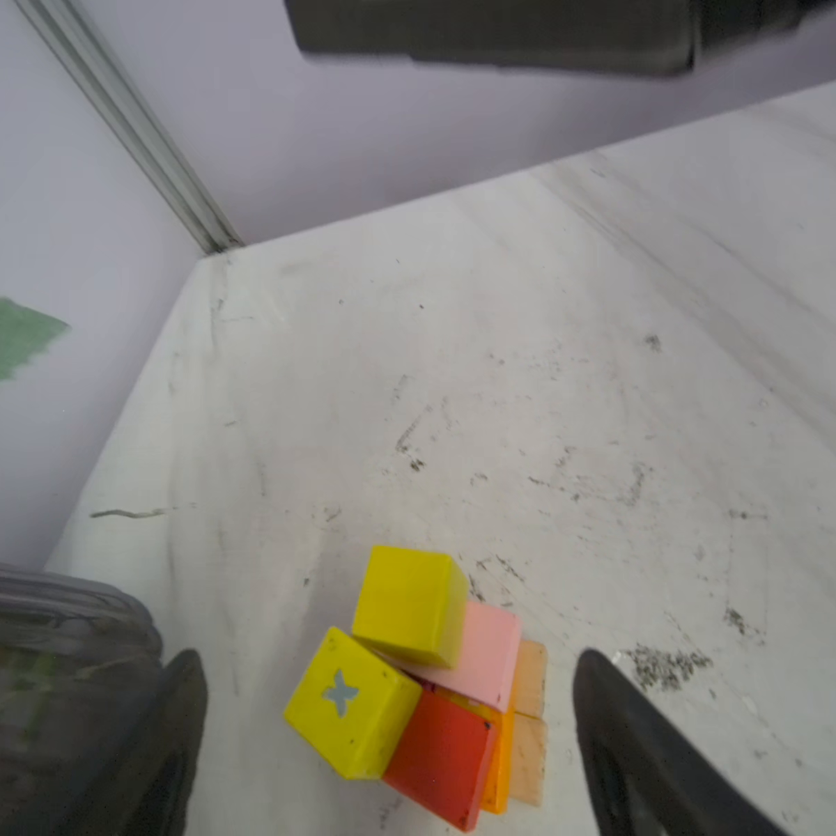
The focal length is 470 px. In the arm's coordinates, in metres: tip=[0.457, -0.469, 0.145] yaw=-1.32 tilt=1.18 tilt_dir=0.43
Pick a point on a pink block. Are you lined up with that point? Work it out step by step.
Pink block: at (490, 662)
Spot straight below the gripper: (491, 734)
Offset right in the image ~ 0.004 m
Offset up in the image ~ 0.019 m
Image right, in the arm's axes = (cos(yaw), sin(yaw)) = (cos(-1.32), sin(-1.32)) = (0.248, -0.969)
Image up, in the arm's axes = (-sin(yaw), cos(yaw)) = (0.969, 0.248)
Move = offset right * image right + offset up * image up = 0.004 * (0.248, -0.969) + 0.019 * (0.969, 0.248) = (0.019, 0.001) m
New position = tip + move = (0.457, -0.469) + (0.019, 0.001) = (0.476, -0.468) m
Length of the move = sqrt(0.019**2 + 0.001**2) = 0.019 m
Lined up (within 0.02 m)? 0.019 < 0.02, so yes
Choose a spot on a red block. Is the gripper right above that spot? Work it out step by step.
Red block: at (443, 760)
Spot straight below the gripper: (491, 734)
Offset right in the image ~ -0.016 m
Offset up in the image ~ -0.006 m
Image right, in the arm's axes = (cos(yaw), sin(yaw)) = (cos(-1.32), sin(-1.32)) = (0.248, -0.969)
Image up, in the arm's axes = (-sin(yaw), cos(yaw)) = (0.969, 0.248)
Move = offset right * image right + offset up * image up = -0.016 * (0.248, -0.969) + (-0.006) * (0.969, 0.248) = (-0.010, 0.014) m
New position = tip + move = (0.457, -0.469) + (-0.010, 0.014) = (0.447, -0.455) m
Length of the move = sqrt((-0.010)**2 + 0.014**2) = 0.017 m
Lined up (within 0.02 m)? 0.017 < 0.02, so yes
